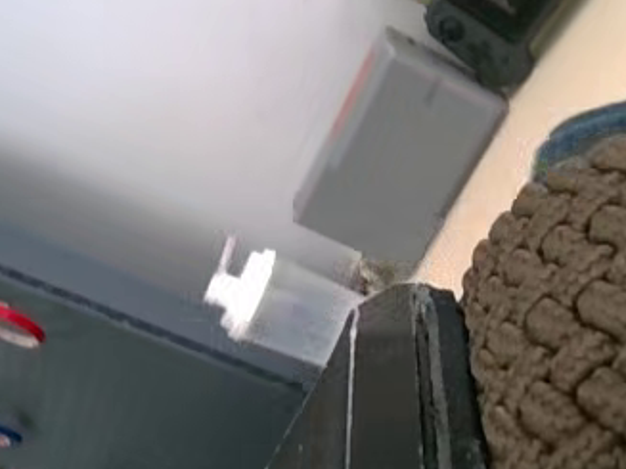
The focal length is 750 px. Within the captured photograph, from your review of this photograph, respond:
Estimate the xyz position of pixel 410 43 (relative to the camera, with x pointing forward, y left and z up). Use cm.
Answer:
(68.4, -8.9, 17.3)

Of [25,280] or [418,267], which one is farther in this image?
[25,280]

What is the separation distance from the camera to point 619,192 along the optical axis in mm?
63

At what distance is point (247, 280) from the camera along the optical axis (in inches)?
25.45

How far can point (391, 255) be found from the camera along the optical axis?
702 millimetres

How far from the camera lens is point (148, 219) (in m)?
0.998

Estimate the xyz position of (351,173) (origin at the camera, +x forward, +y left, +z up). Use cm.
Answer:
(67.8, -3.6, 5.5)

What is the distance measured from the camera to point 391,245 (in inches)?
27.52

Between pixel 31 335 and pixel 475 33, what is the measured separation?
0.723 metres

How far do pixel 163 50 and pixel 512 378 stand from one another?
2.650ft

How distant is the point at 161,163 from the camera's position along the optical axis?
3.047ft

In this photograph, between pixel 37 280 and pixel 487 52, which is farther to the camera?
pixel 37 280

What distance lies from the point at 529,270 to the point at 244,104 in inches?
31.45

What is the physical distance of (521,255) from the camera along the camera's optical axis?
67 mm

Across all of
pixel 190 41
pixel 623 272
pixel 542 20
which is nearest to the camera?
pixel 623 272

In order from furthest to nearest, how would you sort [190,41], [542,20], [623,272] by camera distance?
[190,41]
[542,20]
[623,272]

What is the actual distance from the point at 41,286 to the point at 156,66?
335 millimetres

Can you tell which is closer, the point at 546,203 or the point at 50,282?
the point at 546,203

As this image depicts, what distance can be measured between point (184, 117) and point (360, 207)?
0.924 ft

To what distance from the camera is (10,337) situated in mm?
1060

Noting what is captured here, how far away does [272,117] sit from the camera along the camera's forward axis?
847mm

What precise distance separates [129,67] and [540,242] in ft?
2.727

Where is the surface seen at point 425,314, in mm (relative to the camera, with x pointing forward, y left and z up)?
(72, -11, -8)
